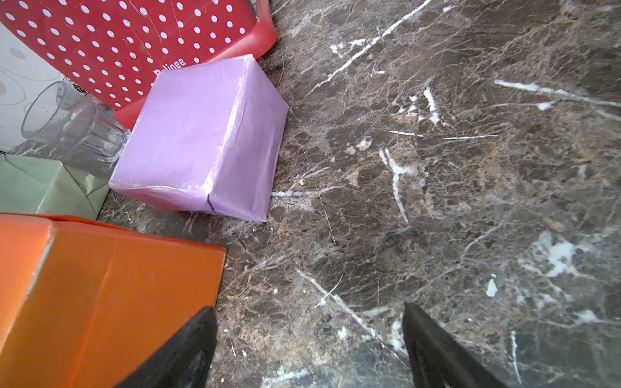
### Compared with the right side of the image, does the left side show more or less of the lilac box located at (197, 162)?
more

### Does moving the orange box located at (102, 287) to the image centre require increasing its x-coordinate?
yes

